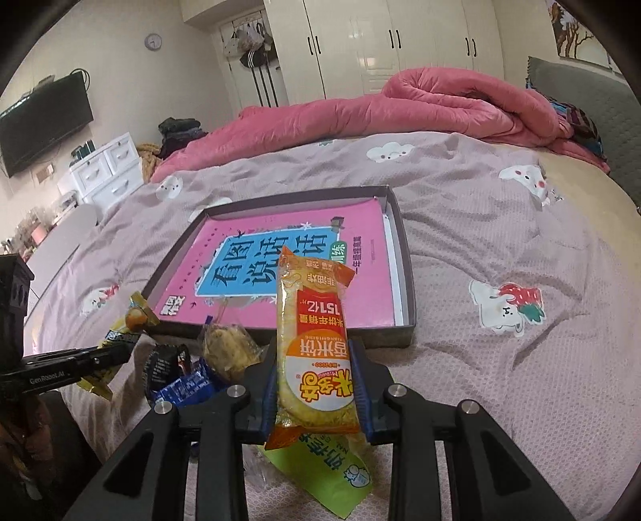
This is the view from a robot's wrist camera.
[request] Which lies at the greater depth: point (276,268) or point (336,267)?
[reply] It would be point (276,268).
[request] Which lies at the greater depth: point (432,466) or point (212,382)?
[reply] It would be point (212,382).
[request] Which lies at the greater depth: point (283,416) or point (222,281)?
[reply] It would be point (222,281).
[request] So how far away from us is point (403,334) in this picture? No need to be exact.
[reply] About 17 centimeters from the camera.
